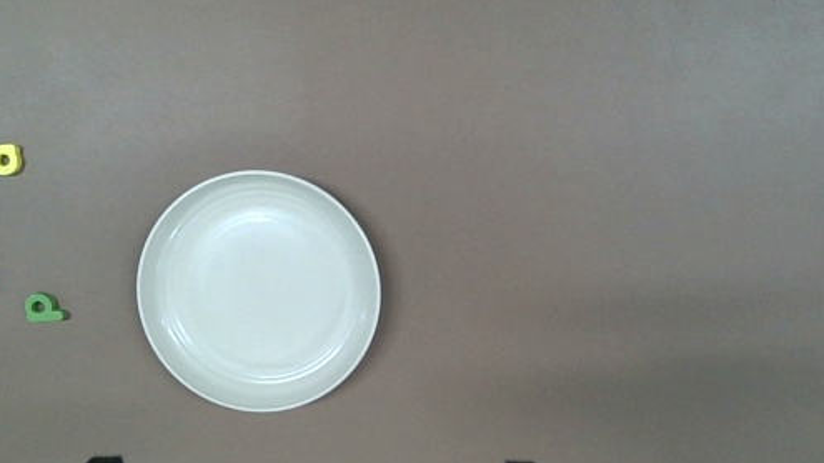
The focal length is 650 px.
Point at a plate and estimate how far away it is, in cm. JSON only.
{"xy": [255, 278], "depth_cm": 53.9}
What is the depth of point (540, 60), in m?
0.514
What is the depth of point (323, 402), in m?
0.553
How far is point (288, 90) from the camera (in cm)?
52.5
